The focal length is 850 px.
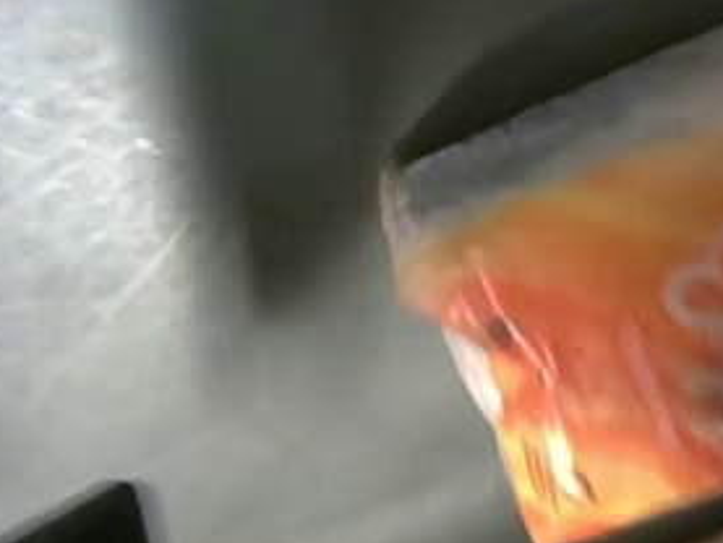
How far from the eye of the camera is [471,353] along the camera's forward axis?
96 mm

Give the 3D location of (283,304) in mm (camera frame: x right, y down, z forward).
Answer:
(-10, 4, 123)

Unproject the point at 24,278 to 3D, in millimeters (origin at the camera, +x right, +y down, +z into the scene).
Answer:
(-43, 1, 122)

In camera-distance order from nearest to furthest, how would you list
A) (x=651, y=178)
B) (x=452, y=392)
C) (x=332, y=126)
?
(x=651, y=178) < (x=332, y=126) < (x=452, y=392)

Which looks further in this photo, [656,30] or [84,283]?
[84,283]

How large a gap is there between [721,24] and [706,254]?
0.104 feet

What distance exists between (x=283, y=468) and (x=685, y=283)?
0.074 meters

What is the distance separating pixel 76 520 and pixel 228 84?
51mm

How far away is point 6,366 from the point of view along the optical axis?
12.9 cm

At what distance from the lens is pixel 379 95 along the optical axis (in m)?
0.106

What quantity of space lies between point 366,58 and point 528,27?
0.020 m

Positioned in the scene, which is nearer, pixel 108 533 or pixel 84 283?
pixel 108 533

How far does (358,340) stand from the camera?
0.125 metres

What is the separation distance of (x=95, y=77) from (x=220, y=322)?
1.45 inches

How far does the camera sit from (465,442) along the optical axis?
0.442ft

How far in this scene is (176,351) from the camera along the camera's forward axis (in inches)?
5.01

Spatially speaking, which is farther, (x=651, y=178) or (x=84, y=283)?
(x=84, y=283)

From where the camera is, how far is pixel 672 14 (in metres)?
0.098

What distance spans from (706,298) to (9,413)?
9.9 cm

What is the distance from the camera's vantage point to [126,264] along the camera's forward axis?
4.73 inches

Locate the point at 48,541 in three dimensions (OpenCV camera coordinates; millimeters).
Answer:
(-28, 25, 86)

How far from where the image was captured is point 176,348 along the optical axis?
127 millimetres

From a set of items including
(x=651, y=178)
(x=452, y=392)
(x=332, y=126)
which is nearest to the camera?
(x=651, y=178)
